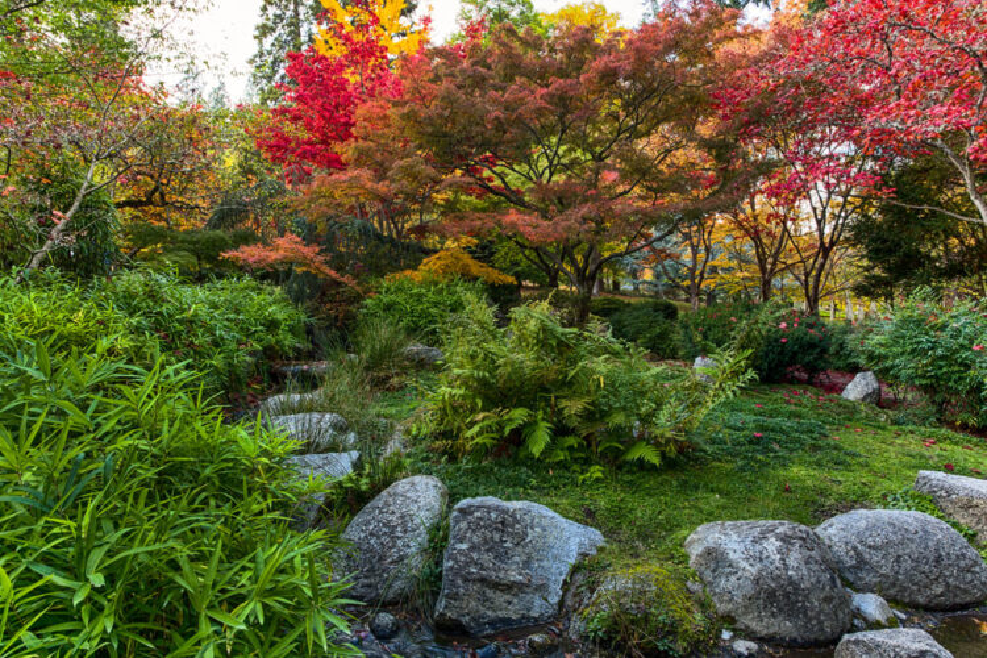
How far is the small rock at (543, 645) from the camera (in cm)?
217.6
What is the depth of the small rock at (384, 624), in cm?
226.0
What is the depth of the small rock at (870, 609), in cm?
228.1
